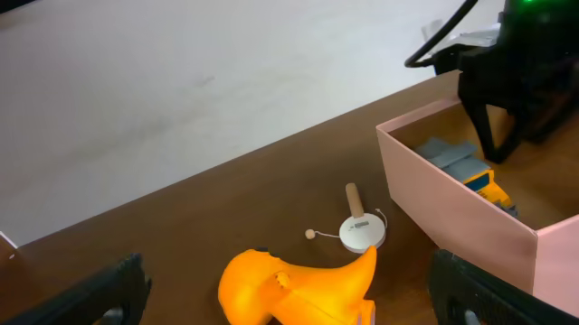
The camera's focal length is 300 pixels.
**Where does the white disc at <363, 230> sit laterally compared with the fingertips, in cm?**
Roughly 8.0 cm to the right for the white disc at <363, 230>.

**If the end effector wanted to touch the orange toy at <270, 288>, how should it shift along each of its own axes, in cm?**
The TCP reaches the orange toy at <270, 288> after a tool-frame translation of 1.6 cm to the left, 12.2 cm down and 9.6 cm forward.

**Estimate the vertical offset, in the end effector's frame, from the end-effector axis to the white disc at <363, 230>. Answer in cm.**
In the gripper's frame, the vertical correction needed to align with the white disc at <363, 230> is 13.6 cm down.

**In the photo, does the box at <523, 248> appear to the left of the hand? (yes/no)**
No

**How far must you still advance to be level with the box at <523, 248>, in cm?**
6.0 cm more.

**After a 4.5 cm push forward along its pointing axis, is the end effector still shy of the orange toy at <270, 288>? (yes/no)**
Yes

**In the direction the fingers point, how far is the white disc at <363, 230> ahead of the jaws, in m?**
The white disc at <363, 230> is 0.186 m ahead.

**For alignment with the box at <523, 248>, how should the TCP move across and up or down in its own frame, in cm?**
The alignment correction needed for the box at <523, 248> in the gripper's frame is 13.6 cm to the right and 4.7 cm down.

